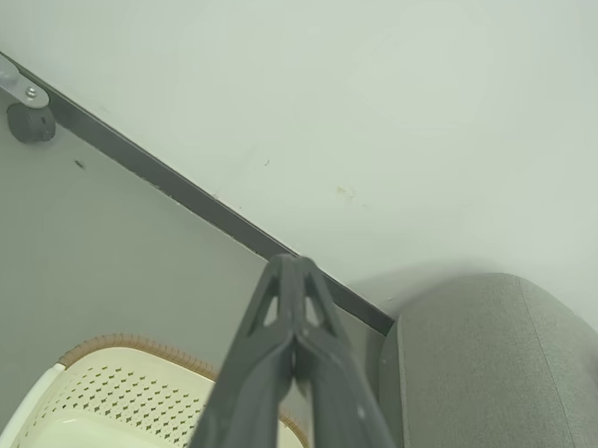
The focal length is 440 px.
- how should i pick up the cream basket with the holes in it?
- grip it by the rim
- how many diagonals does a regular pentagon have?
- a regular pentagon has five diagonals.
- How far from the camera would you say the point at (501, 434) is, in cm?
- The photo places the point at (501, 434) at a depth of 53.1 cm.
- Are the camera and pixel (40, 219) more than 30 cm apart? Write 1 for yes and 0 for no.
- 1
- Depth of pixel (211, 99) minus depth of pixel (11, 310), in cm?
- From the viewpoint, pixel (211, 99) is farther than pixel (11, 310) by approximately 16.4 cm.
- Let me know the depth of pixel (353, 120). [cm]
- Seen from the camera, pixel (353, 120) lies at a depth of 64.7 cm.
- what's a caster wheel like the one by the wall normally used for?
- it lets furniture or equipment roll across the floor.
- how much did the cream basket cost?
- can't tell from the photo
